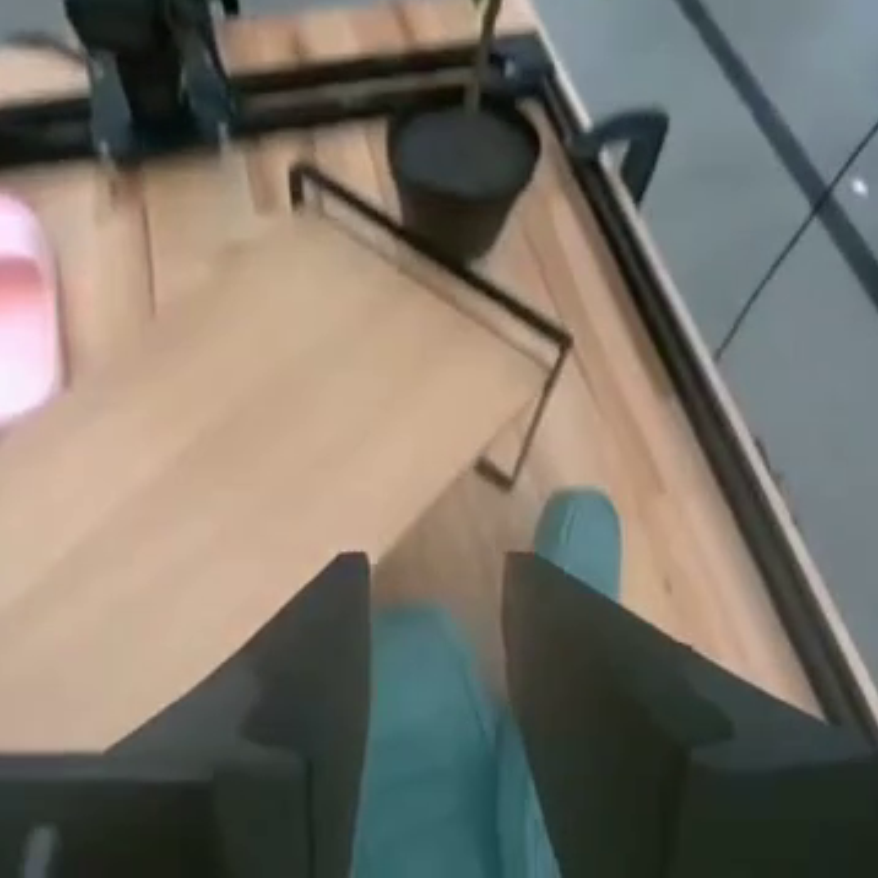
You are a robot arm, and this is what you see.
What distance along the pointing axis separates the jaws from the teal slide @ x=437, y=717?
256 millimeters.
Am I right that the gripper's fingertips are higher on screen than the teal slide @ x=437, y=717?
Yes.
